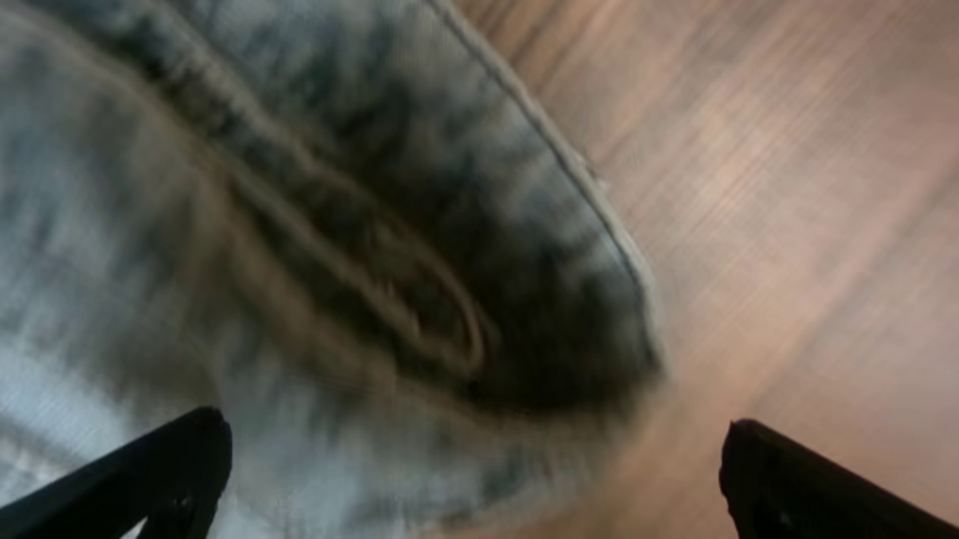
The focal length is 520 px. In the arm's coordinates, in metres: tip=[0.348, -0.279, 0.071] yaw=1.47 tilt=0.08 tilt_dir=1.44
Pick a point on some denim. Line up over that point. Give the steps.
Denim: at (299, 239)
Going straight down, the gripper lands at: (460, 261)
Offset right in the image ≈ -0.047 m
Offset up in the image ≈ 0.009 m
Image right, in the arm's axes = (cos(yaw), sin(yaw)) = (cos(1.47), sin(1.47)) = (0.101, 0.995)
Image up, in the arm's axes = (-sin(yaw), cos(yaw)) = (-0.995, 0.101)
Move = offset right · image right + offset up · image up = -0.047 · (0.101, 0.995) + 0.009 · (-0.995, 0.101) = (-0.014, -0.046) m
New position = tip + move = (0.348, -0.279) + (-0.014, -0.046) = (0.334, -0.325) m
Distance to move = √((-0.014)² + (-0.046)²) = 0.048 m
Lined up already (within 0.02 m)? 0.048 ≥ 0.02, so no
